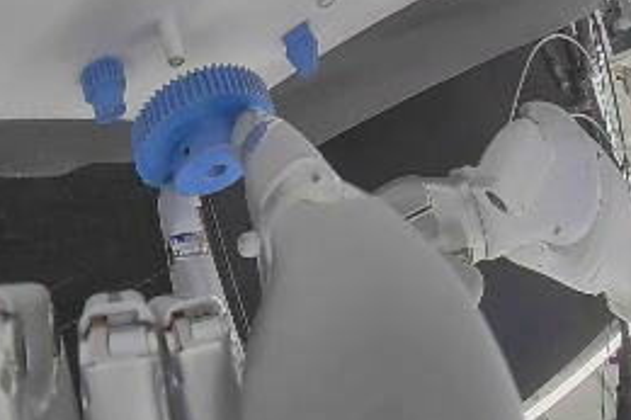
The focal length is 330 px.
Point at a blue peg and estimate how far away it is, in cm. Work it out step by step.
Location: (103, 86)
Edge pixels: (103, 57), (103, 122)
Size in pixels = 122 - 57 = 65 px
True size ≈ 2.6 cm
Depth = focal length · true size / size in pixels = 330 · 2.6 / 65 = 13.2 cm
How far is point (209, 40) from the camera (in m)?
0.170
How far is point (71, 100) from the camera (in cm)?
15.1
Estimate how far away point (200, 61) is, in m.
0.187
